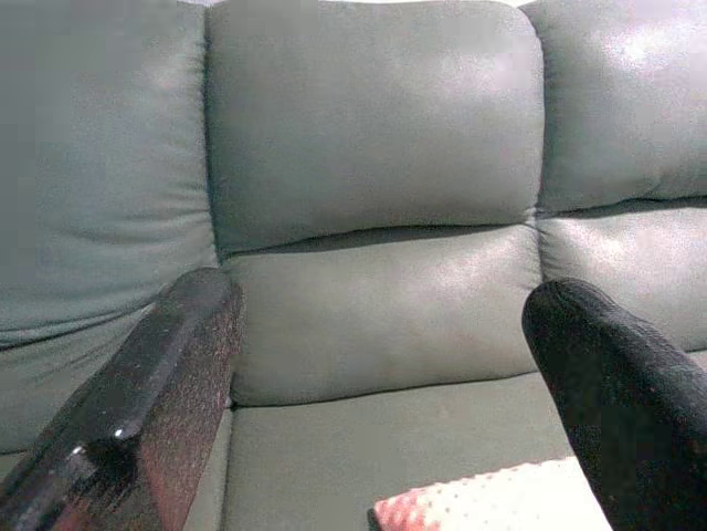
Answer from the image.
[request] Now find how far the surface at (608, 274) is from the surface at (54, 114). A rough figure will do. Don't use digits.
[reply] eighty centimetres
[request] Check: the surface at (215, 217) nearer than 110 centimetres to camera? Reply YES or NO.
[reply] YES
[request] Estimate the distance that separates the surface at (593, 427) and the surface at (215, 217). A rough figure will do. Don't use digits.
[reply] sixty-two centimetres
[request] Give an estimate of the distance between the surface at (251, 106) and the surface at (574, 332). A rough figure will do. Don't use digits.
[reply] fifty-eight centimetres
